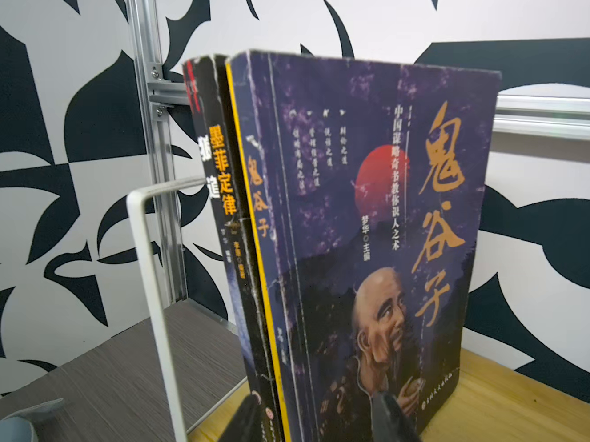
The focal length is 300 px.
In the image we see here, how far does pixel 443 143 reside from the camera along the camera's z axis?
0.520 feet

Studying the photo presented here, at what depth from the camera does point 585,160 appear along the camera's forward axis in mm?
250

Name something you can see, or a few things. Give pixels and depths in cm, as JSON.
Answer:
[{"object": "standing books", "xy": [373, 240], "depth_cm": 14.7}, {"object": "purple old-man-portrait paperback", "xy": [373, 196], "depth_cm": 14.2}]

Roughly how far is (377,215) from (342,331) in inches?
2.19

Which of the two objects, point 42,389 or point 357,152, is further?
point 42,389

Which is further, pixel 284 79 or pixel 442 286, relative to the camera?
pixel 442 286

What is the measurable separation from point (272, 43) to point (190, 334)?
484mm

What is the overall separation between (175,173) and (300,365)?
0.57 m

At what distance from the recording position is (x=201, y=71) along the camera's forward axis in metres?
0.13

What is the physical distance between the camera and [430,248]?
0.563ft

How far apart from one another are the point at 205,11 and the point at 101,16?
176mm

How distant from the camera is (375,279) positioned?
15.1 centimetres

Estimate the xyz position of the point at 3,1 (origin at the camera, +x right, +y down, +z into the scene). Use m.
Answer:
(-0.372, -0.265, 0.430)

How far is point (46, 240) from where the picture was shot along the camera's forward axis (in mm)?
521

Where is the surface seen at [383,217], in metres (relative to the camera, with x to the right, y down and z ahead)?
(0.044, -0.001, 0.147)

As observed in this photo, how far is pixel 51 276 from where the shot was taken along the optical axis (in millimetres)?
537

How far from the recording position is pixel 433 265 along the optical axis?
17.7 cm

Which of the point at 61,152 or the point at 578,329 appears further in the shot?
the point at 61,152
